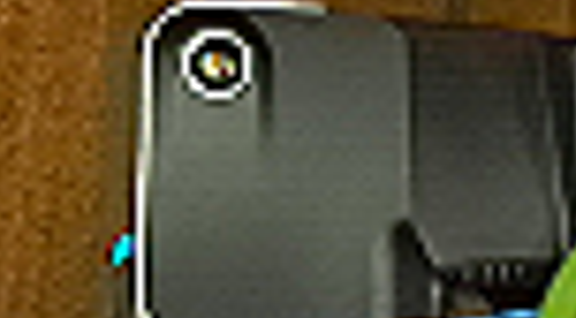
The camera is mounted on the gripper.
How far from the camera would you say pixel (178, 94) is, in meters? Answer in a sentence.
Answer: Pixel (178, 94) sits 0.552 meters from the camera.
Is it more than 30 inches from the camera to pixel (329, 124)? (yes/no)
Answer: No
